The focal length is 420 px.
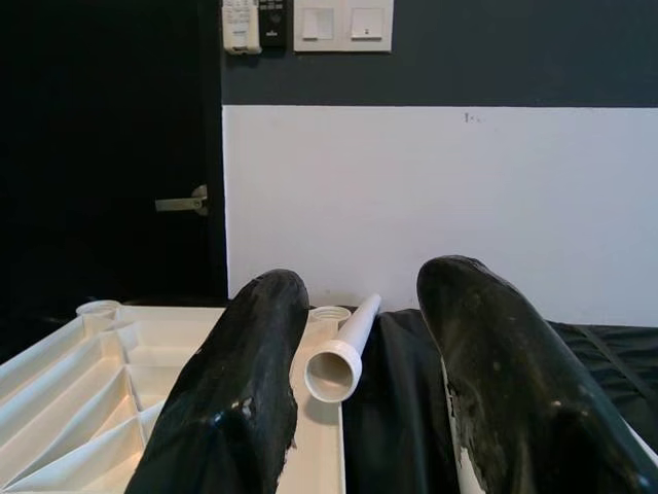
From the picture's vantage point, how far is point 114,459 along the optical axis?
27.6 cm

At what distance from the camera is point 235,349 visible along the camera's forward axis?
0.217 feet

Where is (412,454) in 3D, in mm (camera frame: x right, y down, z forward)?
(63, 162, 315)

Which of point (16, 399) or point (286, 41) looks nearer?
point (16, 399)

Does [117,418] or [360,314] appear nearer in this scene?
[117,418]

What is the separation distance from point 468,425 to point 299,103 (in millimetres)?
613

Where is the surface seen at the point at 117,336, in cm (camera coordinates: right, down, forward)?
(-23.2, 10.4, 45.2)

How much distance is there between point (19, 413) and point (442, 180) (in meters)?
0.557

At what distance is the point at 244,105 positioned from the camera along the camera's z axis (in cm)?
64.3

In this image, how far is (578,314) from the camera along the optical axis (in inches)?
24.66

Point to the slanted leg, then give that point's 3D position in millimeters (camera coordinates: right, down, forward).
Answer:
(339, 359), at (8, 100, 352)

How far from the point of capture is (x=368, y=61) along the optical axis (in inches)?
24.14

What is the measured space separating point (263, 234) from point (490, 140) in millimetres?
373

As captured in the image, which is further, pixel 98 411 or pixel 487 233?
pixel 487 233

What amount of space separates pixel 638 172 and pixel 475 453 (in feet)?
2.244

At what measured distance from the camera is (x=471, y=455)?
2.89 inches

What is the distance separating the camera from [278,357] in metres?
0.070

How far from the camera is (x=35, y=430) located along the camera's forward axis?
31.4 cm
